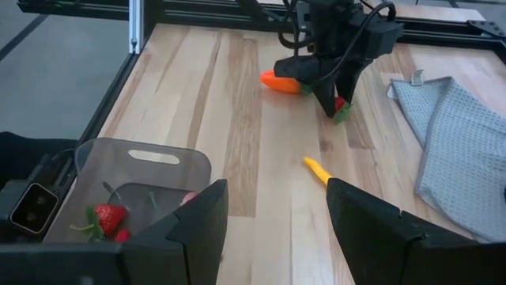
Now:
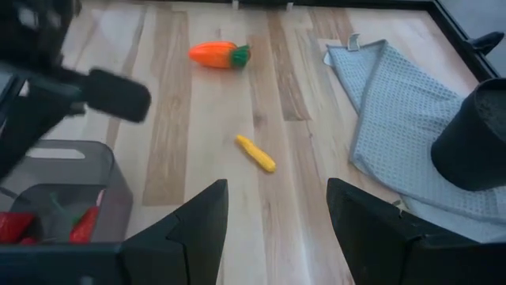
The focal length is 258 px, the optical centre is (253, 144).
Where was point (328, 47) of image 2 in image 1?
[392, 80]
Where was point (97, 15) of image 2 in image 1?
[179, 39]
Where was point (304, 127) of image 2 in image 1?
[369, 155]
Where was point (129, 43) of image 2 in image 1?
[206, 65]
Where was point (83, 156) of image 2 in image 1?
[178, 162]
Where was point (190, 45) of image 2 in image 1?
[261, 70]
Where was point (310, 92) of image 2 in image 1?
[374, 122]
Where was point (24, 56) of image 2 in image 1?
moved
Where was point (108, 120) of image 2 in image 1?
[188, 132]
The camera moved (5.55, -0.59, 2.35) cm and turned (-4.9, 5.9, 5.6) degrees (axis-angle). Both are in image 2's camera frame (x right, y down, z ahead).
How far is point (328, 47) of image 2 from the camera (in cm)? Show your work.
In image 1: (392, 80)
Lens distortion: small
With the camera's turn undone = (392, 80) rotated by (4.9, -5.9, -5.6) degrees = (355, 48)
Parallax in x = 355 - 328 = 27 px
Pixels from centre = 355 - 253 = 102 px
Depth = (focal length × move right - pixels from centre × move ahead) / parallax = (258 × 5.55 - 102 × 2.35) / 27 = (1431.9 - 239.7) / 27 = 1192.2 / 27 = 44.2 cm
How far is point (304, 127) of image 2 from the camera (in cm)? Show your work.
In image 1: (369, 155)
Lens distortion: small
With the camera's turn undone = (369, 155) rotated by (4.9, -5.9, -5.6) degrees = (338, 123)
Parallax in x = 338 - 304 = 34 px
Pixels from centre = 338 - 253 = 85 px
Depth = (focal length × move right - pixels from centre × move ahead) / parallax = (258 × 5.55 - 85 × 2.35) / 34 = (1431.9 - 199.75) / 34 = 1232.15 / 34 = 36.2 cm
